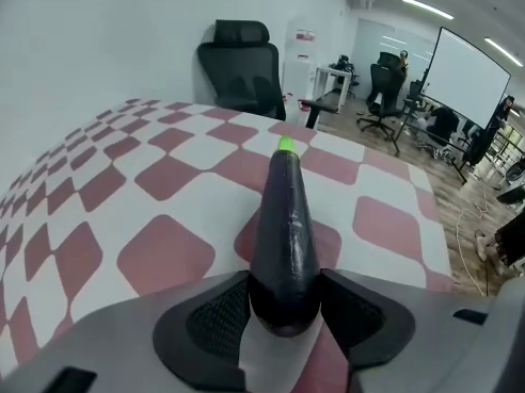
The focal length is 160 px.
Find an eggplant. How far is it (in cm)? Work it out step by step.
Location: (287, 235)
Opposite edges: (257, 237), (314, 238)
Apparent size = √((314 - 257)² + (238 - 237)²) = 57 px
Actual size ≈ 3.8 cm
Distance = focal length · actual size / apparent size = 160 · 3.8 / 57 = 10.7 cm
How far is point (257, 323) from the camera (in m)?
0.09
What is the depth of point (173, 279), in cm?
9.9
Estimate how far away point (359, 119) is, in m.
2.45
